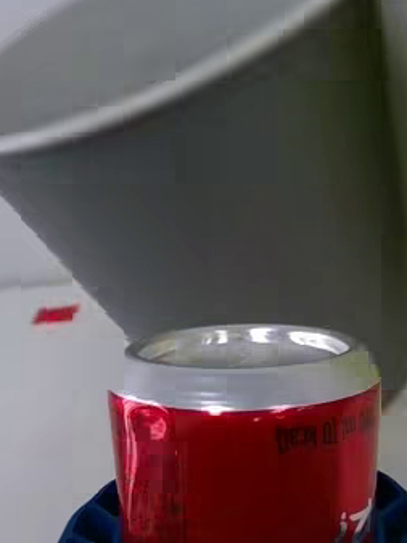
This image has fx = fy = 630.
how far away is the spot at pixel <295, 16> from the camera in this shot
(in inches)

approximately 8.4 inches

Range to the spot at pixel <145, 33>? (in inches)

approximately 14.1 inches

how far away is the spot at pixel <396, 405> from the camera in this shot
(in inches)

approximately 14.3 inches

